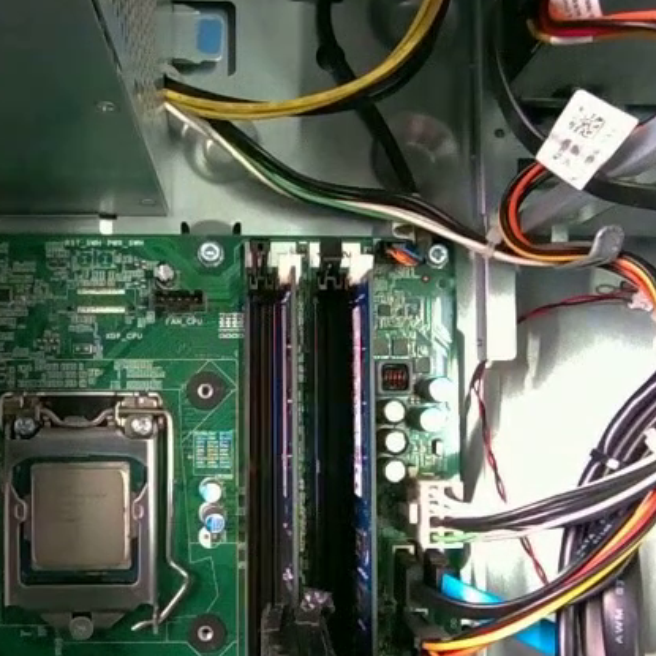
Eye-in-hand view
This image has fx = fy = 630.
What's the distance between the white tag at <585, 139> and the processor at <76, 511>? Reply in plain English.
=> 16.3 cm
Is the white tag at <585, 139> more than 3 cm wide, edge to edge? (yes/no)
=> no
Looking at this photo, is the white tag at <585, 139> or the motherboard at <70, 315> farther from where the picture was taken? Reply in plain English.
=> The motherboard.
